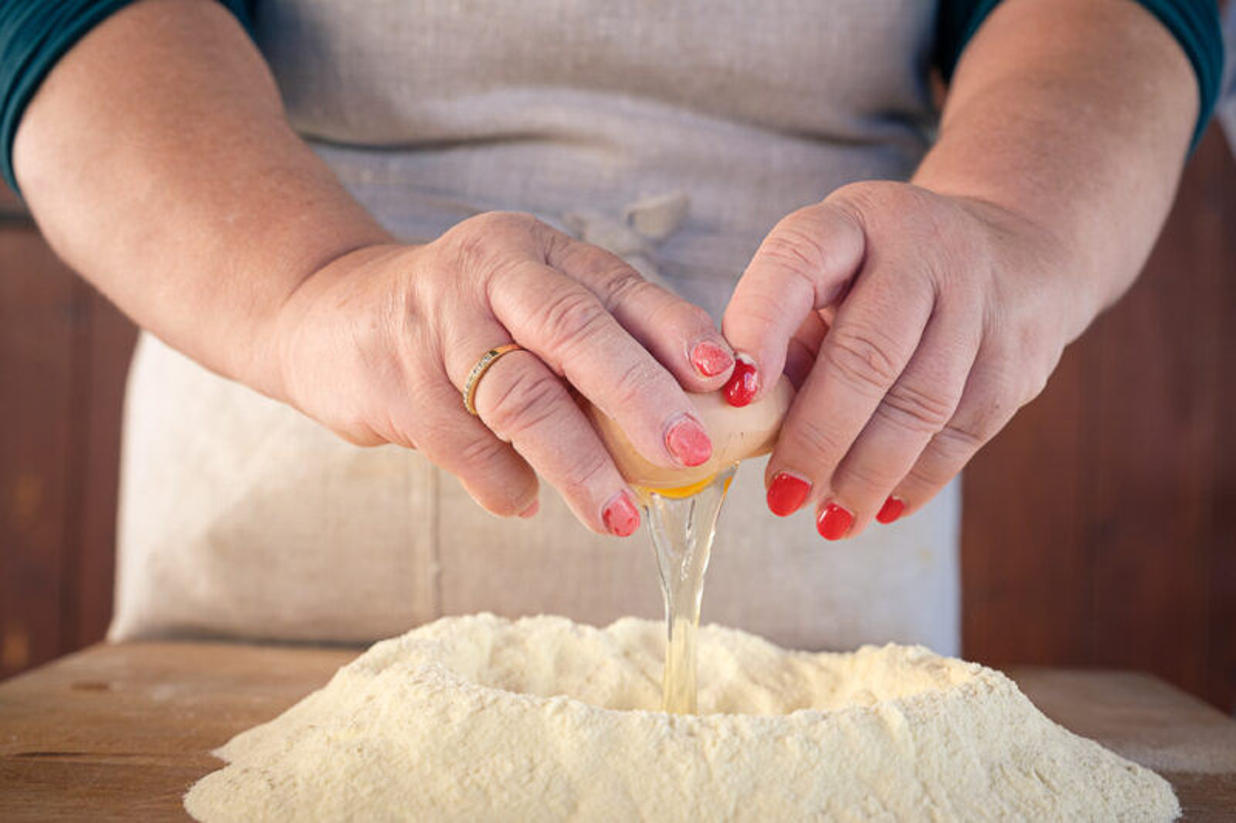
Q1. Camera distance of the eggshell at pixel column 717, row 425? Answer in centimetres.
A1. 54.6 centimetres.

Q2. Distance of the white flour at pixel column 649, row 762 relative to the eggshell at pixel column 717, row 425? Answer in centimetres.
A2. 10.0 centimetres.

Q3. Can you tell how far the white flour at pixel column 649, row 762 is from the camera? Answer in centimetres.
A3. 54.2 centimetres.

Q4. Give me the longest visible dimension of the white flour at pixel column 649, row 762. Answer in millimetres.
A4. 284 millimetres.

